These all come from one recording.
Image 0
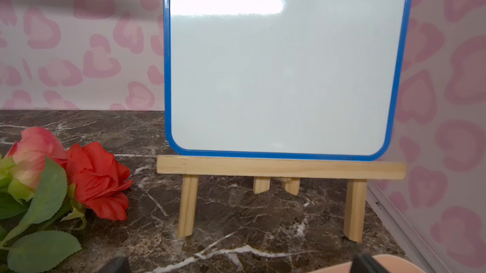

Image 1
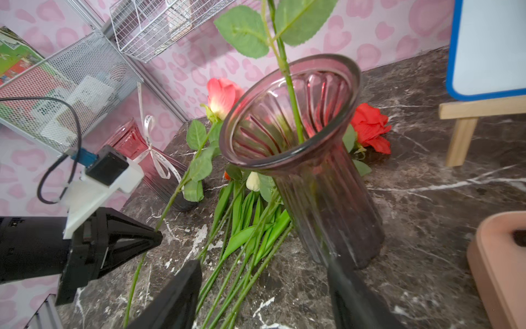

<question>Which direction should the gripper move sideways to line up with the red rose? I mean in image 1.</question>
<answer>Right</answer>
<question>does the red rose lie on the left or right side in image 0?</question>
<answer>Left</answer>
